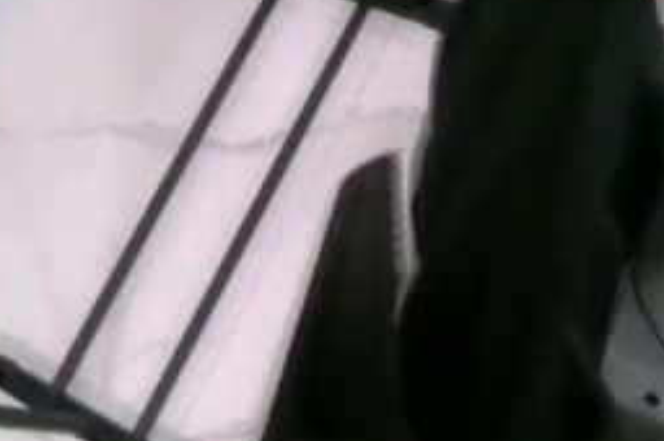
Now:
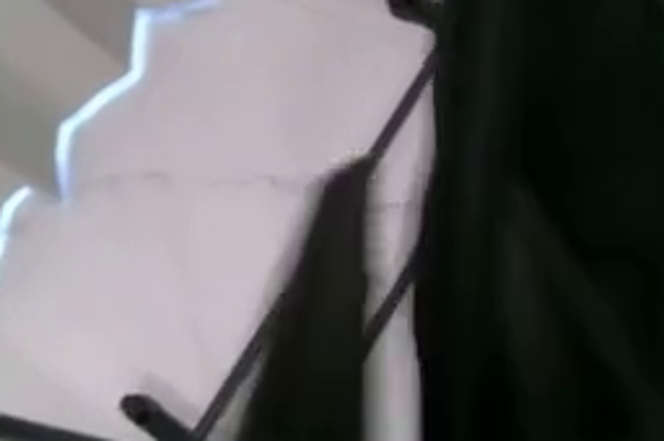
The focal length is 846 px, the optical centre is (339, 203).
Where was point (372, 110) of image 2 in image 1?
[208, 54]
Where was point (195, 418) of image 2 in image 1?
[52, 372]
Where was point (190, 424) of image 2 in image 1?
[47, 377]
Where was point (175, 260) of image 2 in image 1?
[24, 218]
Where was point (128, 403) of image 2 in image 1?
out of view
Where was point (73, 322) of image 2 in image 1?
out of view
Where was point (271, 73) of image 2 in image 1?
[109, 22]
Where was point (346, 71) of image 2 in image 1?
[185, 16]
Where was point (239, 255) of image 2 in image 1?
[90, 207]
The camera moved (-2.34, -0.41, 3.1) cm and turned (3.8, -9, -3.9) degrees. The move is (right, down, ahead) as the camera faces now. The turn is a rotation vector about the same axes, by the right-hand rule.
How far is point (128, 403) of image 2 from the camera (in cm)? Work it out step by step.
Same point in image 1: out of view, so can't triangulate
Estimated depth ≈ 115.8 cm
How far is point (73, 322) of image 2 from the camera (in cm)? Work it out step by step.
Same point in image 1: out of view, so can't triangulate
Estimated depth ≈ 127.5 cm
